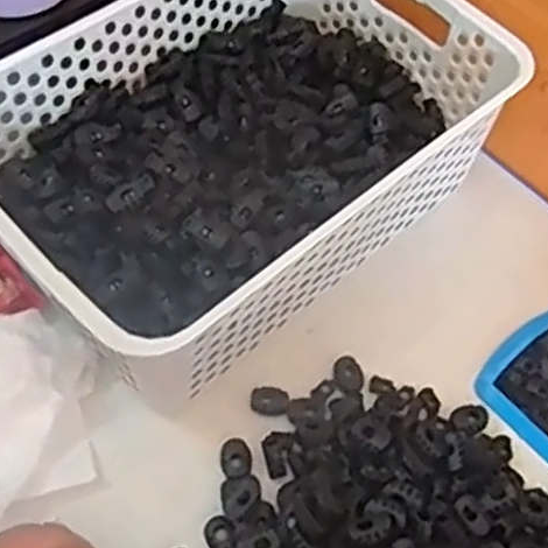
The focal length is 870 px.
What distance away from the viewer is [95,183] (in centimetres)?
50.4

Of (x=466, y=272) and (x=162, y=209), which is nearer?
(x=162, y=209)

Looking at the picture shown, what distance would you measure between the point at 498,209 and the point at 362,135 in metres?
0.12

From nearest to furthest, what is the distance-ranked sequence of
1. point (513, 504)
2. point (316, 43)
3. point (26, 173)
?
point (513, 504) < point (26, 173) < point (316, 43)

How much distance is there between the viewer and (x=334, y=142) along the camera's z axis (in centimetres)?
54.8

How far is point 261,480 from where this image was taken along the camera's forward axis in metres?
0.48

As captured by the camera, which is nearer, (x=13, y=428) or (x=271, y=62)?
(x=13, y=428)

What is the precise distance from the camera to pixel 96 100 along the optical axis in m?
0.55

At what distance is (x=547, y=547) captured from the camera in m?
0.46

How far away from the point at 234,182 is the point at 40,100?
127 mm

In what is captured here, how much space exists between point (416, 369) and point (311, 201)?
0.388 feet

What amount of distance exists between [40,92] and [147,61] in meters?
0.08

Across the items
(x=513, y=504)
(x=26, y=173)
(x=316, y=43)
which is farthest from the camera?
(x=316, y=43)

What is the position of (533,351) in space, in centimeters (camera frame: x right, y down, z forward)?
(16.0, 4.8, 53.8)

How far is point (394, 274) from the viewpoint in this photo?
555 millimetres

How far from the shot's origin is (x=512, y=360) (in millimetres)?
535

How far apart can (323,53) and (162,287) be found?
0.21 m

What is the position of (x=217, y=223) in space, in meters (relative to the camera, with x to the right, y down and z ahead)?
(-0.031, -0.028, 0.488)

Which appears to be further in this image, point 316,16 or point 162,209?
point 316,16

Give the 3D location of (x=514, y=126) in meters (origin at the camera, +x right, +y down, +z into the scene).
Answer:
(0.164, -0.100, 0.587)

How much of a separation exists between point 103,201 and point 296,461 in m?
0.18

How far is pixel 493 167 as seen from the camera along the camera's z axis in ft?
2.00

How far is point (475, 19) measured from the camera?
54.1 cm
